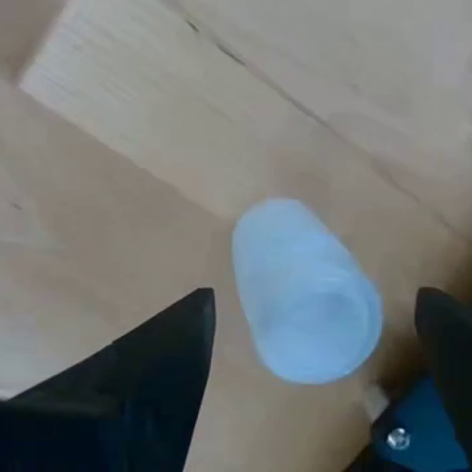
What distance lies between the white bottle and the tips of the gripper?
~0.013 metres
